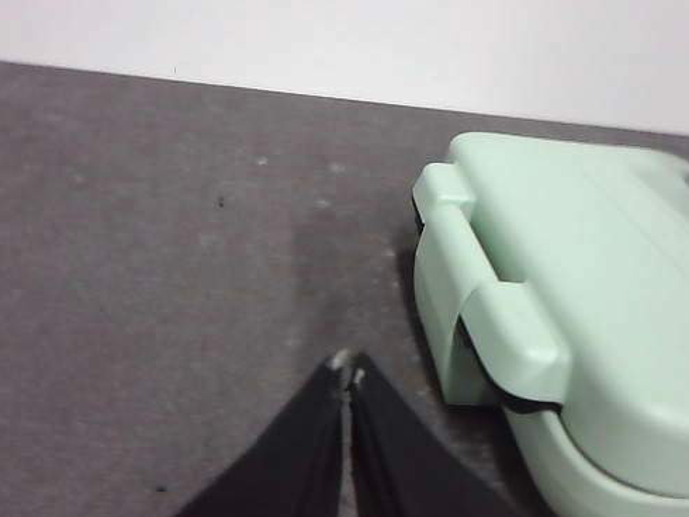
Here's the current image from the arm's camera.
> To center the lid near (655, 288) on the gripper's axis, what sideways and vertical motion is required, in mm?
127 millimetres right / 48 millimetres down
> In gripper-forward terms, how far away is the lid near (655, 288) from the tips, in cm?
about 13 centimetres
